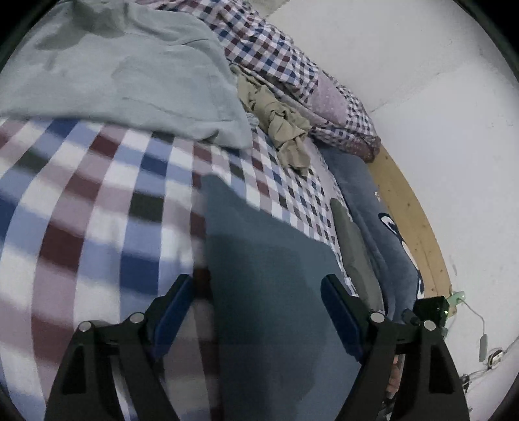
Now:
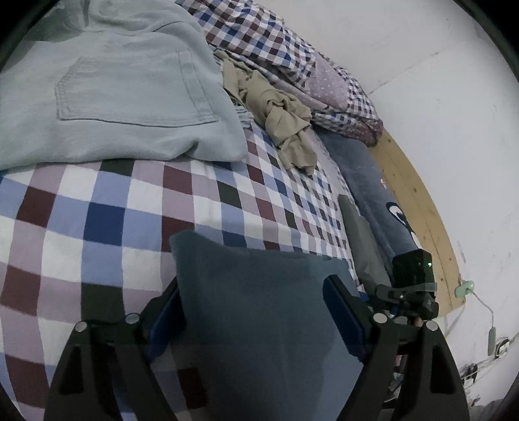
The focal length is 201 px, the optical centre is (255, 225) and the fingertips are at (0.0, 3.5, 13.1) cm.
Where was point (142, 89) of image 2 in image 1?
[178, 90]
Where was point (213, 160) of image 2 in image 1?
[227, 146]
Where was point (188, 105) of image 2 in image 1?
[211, 106]
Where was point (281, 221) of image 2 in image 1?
[274, 200]
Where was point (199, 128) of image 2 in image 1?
[218, 123]
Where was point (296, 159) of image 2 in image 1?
[292, 159]
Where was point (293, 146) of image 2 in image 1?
[289, 149]
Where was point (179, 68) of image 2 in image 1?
[205, 78]
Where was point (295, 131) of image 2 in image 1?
[292, 137]
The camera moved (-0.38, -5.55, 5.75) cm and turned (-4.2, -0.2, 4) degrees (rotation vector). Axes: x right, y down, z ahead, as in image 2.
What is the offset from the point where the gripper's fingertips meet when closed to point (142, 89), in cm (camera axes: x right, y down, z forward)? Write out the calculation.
In image 1: (178, 90)
Lens distortion: too large to triangulate
Estimated depth: about 14.5 cm
Right of the camera: about -11.6 cm
Down from the camera: about -14.0 cm
From the fingertips = (right, down, depth) - fingertips = (-11.6, -14.0, 14.5) - (0.0, 3.5, 13.1) = (-11.6, -17.5, 1.4) cm
Between the fingers? no
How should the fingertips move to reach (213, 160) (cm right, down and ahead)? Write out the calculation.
In image 1: (227, 146)
Lens distortion: too large to triangulate
Estimated depth: about 17.5 cm
Right of the camera: about -3.8 cm
Down from the camera: about -6.0 cm
From the fingertips = (right, down, depth) - fingertips = (-3.8, -6.0, 17.5) - (0.0, 3.5, 13.1) = (-3.8, -9.5, 4.4) cm
Between the fingers? no
